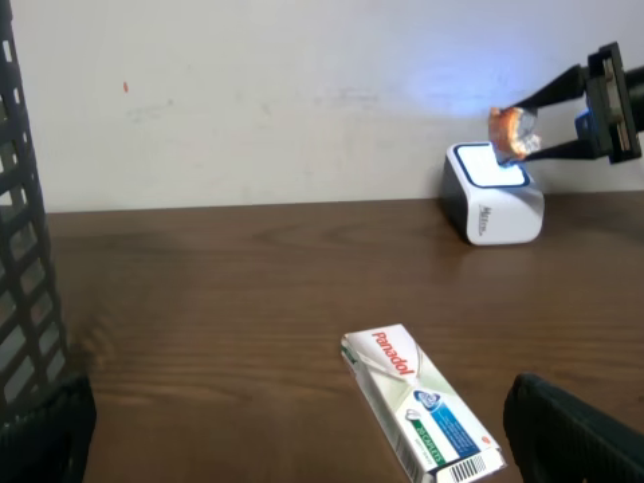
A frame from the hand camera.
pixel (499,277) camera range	46.0 cm
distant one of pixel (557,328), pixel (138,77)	pixel (138,77)
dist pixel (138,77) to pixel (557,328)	53.0 cm
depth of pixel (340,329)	38.3 cm
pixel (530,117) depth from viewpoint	43.3 cm
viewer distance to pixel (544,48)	54.6 cm
